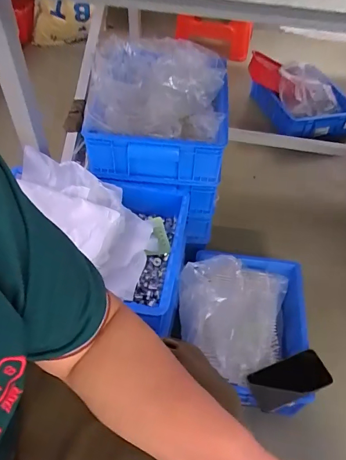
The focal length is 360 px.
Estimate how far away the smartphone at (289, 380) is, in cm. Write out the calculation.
Edges: (253, 396), (324, 365)
Physical size across the view: about 15.6 cm
Size in the image = sqrt((324 - 253)^2 + (396 - 365)^2) = 77 px
Depth = focal length * physical size / size in the image = 360 * 15.6 / 77 = 72.9 cm
